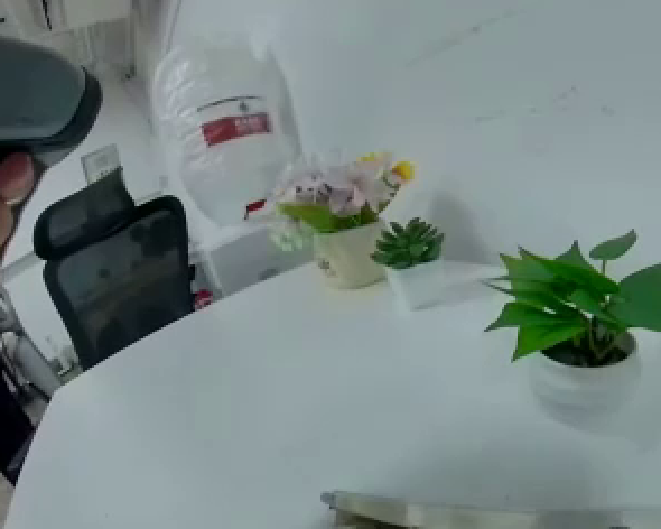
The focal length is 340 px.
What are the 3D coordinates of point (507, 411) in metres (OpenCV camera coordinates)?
(0.097, 0.082, 0.162)

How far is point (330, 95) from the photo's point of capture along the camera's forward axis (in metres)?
0.760

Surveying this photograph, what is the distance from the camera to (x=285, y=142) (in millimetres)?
987

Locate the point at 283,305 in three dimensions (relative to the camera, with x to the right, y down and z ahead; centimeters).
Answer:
(-6.8, 5.7, 51.6)

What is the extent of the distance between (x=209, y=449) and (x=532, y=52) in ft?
1.654

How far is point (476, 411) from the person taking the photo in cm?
17.3

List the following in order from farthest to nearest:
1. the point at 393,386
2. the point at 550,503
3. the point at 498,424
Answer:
the point at 393,386
the point at 498,424
the point at 550,503

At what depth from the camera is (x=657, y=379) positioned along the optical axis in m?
0.130

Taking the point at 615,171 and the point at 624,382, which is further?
the point at 615,171

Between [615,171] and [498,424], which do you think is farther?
[615,171]

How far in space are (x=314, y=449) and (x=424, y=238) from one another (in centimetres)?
22.2

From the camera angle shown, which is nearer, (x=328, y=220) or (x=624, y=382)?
(x=624, y=382)

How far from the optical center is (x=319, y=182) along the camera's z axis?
16.99 inches

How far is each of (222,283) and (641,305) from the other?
0.893 metres

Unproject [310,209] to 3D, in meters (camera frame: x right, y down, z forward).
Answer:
(-0.025, -0.065, 0.443)

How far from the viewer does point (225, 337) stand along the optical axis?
1.545 feet

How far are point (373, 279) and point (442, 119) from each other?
259 millimetres

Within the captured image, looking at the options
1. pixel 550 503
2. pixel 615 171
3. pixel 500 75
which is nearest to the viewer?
pixel 550 503

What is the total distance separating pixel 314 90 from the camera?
31.97 inches

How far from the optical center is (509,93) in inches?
15.15

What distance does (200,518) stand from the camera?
0.176 metres

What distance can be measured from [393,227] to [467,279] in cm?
11.4

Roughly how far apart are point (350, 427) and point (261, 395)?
4.26 inches
